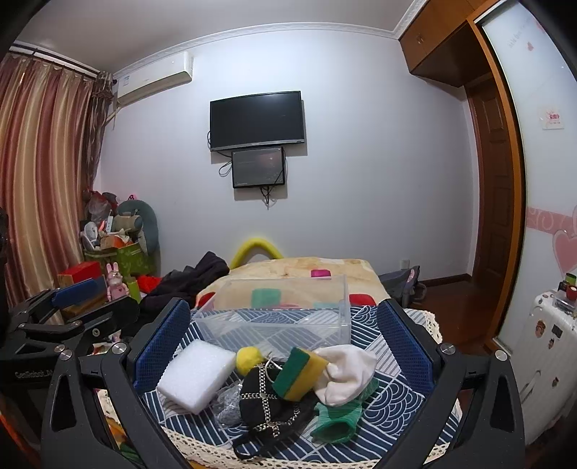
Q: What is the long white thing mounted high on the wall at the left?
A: An air conditioner
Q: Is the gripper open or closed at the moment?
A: It is open
Q: I wonder if the point at (303, 69) is further away from the camera than the spot near (348, 373). Write 1 for yes and 0 for no.
A: 1
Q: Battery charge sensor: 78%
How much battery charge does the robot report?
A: The robot reports a battery charge of 78%.
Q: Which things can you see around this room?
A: There is a clear plastic bin, a sponge, cloths, a black studded item, a white block, a patterned blue and white cloth, two wall-mounted screens, striped curtains and a white suitcase.
